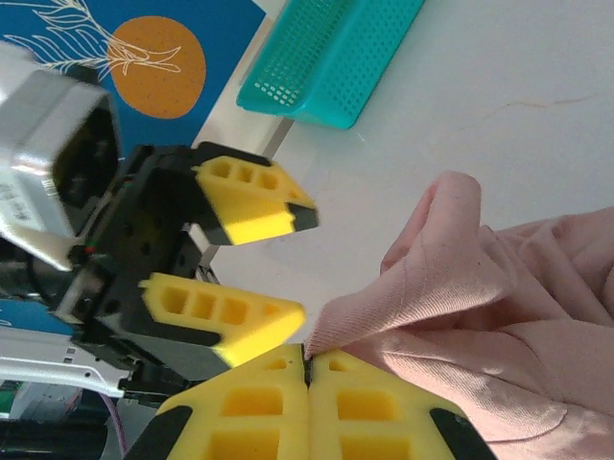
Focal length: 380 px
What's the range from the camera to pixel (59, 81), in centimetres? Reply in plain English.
The z-distance from the camera to pixel (59, 81) is 12.1 centimetres.

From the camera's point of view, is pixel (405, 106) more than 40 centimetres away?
Yes

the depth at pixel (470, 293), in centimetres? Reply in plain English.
Seen from the camera, pixel (470, 293) lies at a depth of 11.3 centimetres.

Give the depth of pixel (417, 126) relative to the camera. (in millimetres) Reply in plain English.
From the viewpoint of this photo, pixel (417, 126) is 462 millimetres away.

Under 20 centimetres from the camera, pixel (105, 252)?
Yes

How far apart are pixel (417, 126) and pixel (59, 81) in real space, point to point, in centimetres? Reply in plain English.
A string stretched from pixel (417, 126) to pixel (59, 81) would measure 41.3 centimetres.

